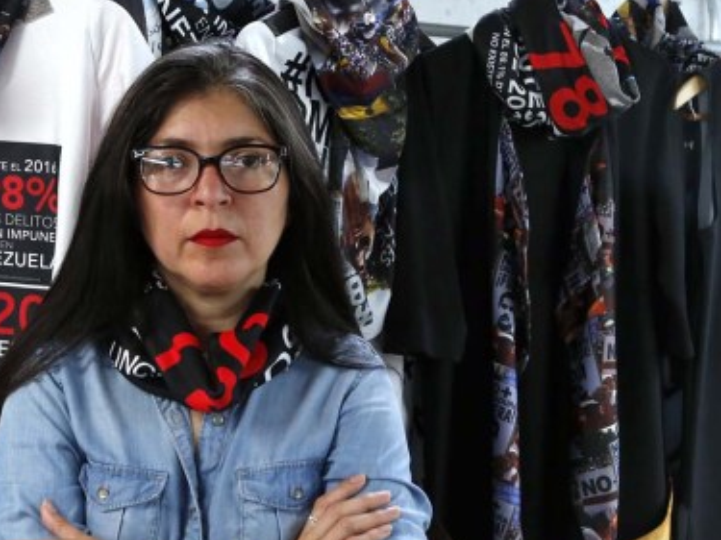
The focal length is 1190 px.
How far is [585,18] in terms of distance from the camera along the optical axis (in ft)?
5.51

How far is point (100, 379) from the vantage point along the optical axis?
106cm

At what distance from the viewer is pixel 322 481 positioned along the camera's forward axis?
42.3 inches

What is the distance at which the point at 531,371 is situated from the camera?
1710mm

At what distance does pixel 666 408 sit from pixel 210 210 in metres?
1.09

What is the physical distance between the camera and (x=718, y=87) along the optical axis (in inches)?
73.1

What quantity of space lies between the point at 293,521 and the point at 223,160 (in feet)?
1.07

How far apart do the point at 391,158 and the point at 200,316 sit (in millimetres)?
497

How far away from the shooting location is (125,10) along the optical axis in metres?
1.39

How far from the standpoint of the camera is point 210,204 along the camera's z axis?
101 centimetres

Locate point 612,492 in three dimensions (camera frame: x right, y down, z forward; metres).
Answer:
(0.35, 0.31, 1.69)

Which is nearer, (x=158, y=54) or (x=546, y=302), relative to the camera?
(x=158, y=54)

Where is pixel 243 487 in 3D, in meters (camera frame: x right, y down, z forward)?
(-0.10, 0.19, 1.04)

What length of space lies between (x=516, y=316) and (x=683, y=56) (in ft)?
1.92

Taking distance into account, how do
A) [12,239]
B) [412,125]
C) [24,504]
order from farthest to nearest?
[412,125], [12,239], [24,504]

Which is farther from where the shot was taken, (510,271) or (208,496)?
(510,271)

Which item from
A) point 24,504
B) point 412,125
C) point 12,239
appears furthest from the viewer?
point 412,125

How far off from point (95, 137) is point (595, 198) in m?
0.73

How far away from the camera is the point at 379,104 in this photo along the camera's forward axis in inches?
59.4

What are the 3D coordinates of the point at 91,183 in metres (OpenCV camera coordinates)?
(-0.25, -0.08, 1.08)

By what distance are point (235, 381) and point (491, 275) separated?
67 centimetres

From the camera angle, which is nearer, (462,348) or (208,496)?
(208,496)

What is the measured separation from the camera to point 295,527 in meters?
1.05
